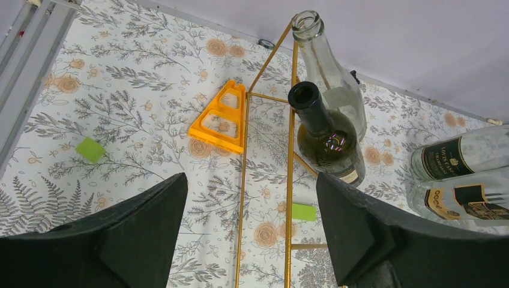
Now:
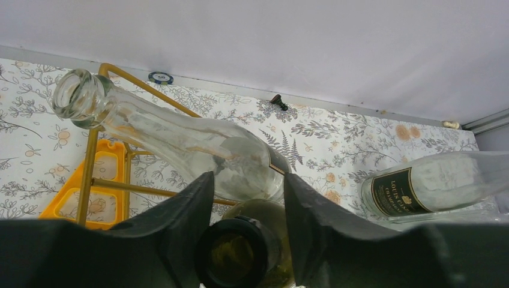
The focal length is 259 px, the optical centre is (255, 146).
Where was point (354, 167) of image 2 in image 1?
[407, 139]
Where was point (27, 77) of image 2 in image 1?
[182, 29]
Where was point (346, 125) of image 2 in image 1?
[403, 104]
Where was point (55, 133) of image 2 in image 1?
[198, 71]
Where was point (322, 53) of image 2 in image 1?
[400, 39]
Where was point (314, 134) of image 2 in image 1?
[378, 107]
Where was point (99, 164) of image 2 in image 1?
[226, 98]
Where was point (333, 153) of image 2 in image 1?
[391, 125]
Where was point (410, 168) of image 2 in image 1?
[460, 137]
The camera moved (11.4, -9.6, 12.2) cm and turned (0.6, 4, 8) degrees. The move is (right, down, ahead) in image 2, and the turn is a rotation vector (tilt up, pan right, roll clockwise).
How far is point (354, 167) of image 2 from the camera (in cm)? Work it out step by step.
Same point in image 1: (407, 139)
Lens distortion: small
Corrected for the turn = (407, 139) rotated by (-0.6, -4, -8) degrees = (381, 123)
Disparity in y = 123 - 167 = -44 px
Pixels from centre = 123 - 146 = -23 px
Depth = (focal length · move down - pixels from centre · move ahead) / disparity = (259 · (-9.6) - (-23) · 12.2) / (-44) = (-2486.4 - (-280.6)) / (-44) = -2205.8 / (-44) = 50.1 cm
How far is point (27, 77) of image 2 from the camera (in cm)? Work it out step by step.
Same point in image 1: (182, 29)
Lens distortion: small
Corrected for the turn = (182, 29) rotated by (-0.6, -4, -8) degrees = (147, 42)
Disparity in x = 147 - 27 = 120 px
Pixels from centre = 147 - 255 = -108 px
Depth = (focal length · move right - pixels from centre · move ahead) / disparity = (259 · 11.4 - (-108) · 12.2) / 120 = (2952.6 - (-1317.6)) / 120 = 4270.2 / 120 = 35.6 cm
